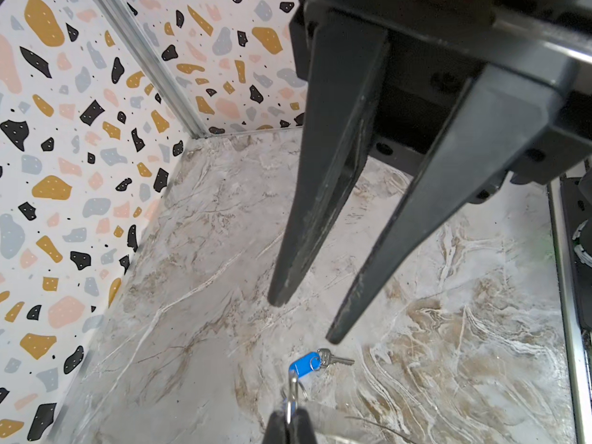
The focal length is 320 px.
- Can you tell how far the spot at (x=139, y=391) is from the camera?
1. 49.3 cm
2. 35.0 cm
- 1
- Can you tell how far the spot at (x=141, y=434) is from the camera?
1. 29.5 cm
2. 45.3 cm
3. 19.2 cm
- 2
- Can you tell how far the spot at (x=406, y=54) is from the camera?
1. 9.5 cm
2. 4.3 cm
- 1
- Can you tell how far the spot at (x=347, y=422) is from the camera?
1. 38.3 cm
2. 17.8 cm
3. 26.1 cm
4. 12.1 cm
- 1
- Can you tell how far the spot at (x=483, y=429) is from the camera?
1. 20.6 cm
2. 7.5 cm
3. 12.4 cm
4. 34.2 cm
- 4
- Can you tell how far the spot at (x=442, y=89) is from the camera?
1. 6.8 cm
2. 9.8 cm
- 2
